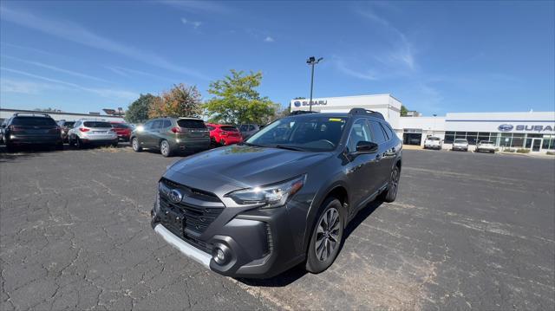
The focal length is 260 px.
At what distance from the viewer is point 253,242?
81.1 inches

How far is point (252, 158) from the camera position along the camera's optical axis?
2.72 metres

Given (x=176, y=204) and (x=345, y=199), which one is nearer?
(x=176, y=204)

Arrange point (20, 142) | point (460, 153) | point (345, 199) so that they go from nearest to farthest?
1. point (345, 199)
2. point (20, 142)
3. point (460, 153)

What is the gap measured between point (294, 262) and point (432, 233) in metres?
2.76

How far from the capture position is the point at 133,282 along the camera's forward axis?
2.47 metres

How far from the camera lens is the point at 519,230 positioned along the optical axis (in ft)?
13.9

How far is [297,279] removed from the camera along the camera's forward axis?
8.52 ft

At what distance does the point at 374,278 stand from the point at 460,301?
2.45 ft

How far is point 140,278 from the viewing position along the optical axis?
2.54m

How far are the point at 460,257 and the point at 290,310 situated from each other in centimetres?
239

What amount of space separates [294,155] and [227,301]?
5.05 feet

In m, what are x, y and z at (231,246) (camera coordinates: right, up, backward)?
(-0.37, -0.73, -2.06)

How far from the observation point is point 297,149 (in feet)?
10.3

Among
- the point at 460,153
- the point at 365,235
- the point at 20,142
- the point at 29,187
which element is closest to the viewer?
the point at 365,235

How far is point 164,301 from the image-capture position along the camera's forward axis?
7.37ft

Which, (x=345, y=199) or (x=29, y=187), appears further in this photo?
(x=29, y=187)

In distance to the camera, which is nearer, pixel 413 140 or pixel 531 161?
pixel 531 161

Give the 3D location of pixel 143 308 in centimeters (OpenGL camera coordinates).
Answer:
(-112, -128, -214)

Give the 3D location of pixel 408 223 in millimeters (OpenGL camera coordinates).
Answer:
(2184, -1132, -4285)

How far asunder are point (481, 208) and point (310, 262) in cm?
493

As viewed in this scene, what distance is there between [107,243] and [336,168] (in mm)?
2947

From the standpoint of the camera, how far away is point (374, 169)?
13.0 feet
